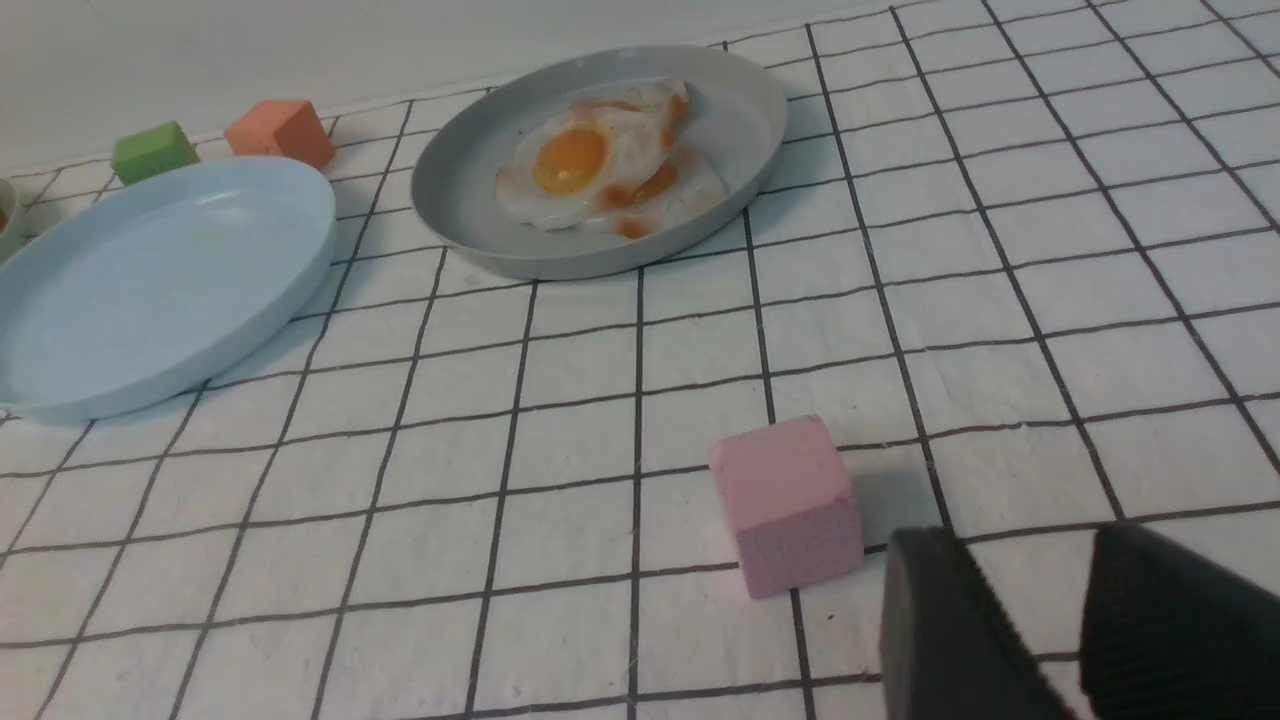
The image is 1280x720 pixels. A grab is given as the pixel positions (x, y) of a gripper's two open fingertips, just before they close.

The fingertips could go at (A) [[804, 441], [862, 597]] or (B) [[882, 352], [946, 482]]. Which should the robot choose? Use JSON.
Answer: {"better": "A", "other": "misses"}

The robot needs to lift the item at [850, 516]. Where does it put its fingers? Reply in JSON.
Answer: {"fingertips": [[693, 550], [880, 501]]}

